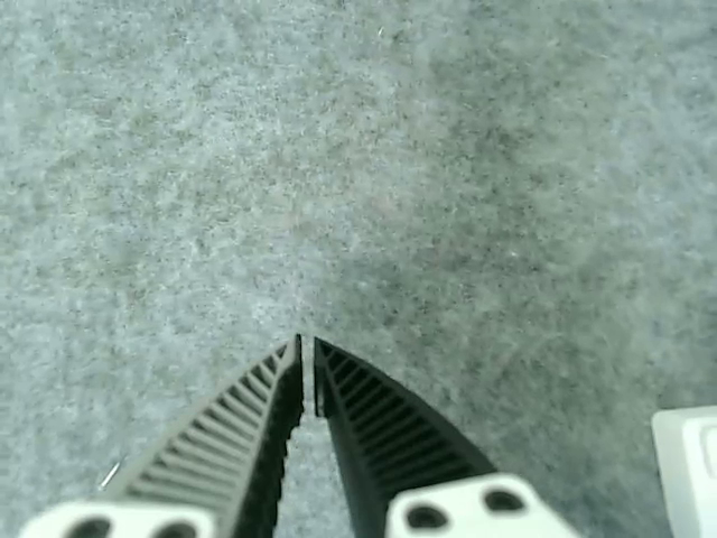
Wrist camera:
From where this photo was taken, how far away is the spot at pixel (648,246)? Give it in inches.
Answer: The spot at pixel (648,246) sits about 6.5 in away.
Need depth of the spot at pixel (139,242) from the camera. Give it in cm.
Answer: Roughly 17.2 cm from the viewpoint.
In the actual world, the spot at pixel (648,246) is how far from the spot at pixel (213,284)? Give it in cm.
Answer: Around 14.3 cm, point to point.
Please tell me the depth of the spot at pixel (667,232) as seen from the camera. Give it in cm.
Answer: Roughly 16.5 cm from the viewpoint.
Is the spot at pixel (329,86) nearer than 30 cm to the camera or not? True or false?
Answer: true
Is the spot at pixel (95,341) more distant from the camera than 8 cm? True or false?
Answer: true
